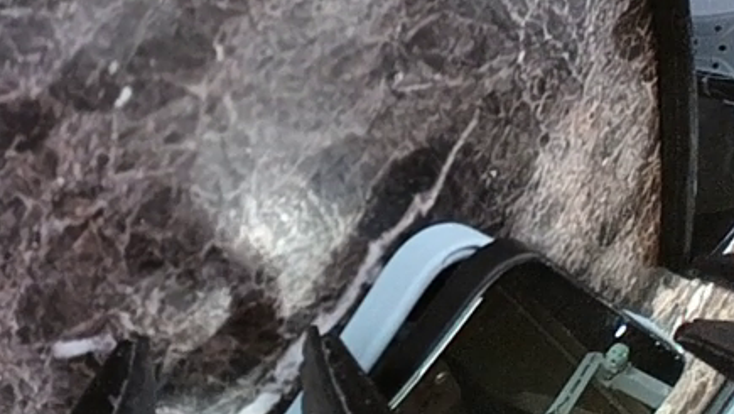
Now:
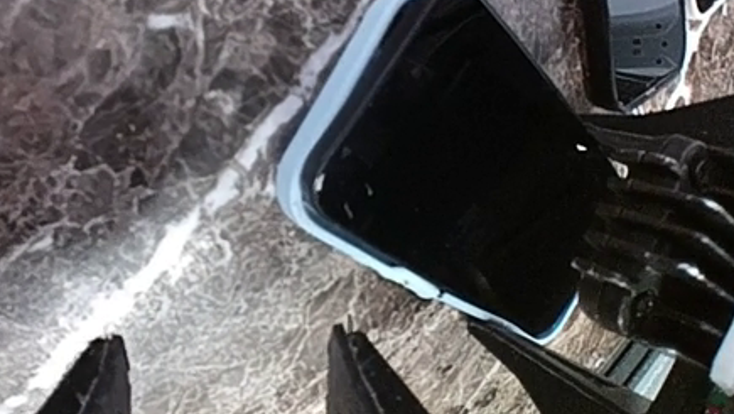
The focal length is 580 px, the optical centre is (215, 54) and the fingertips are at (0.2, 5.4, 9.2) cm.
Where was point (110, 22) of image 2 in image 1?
[3, 356]
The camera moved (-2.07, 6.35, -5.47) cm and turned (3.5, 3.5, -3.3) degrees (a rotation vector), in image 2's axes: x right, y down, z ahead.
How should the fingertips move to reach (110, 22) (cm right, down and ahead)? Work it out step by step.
In image 1: (3, 356)
Lens distortion: too large to triangulate
Depth by eye ≈ 13.7 cm
Right of the camera = (x − centre x) × depth ÷ focal length = (110 − 215) × 13.7 ÷ 580 = -2.5 cm
Down from the camera = (y − centre y) × depth ÷ focal length = (22 − 54) × 13.7 ÷ 580 = -0.8 cm
From the fingertips = (right, down, depth) − fingertips = (-2.5, -0.8, 13.7) − (0.2, 5.4, 9.2) = (-2.7, -6.2, 4.5) cm
Would closing now pinch that exact spot? no
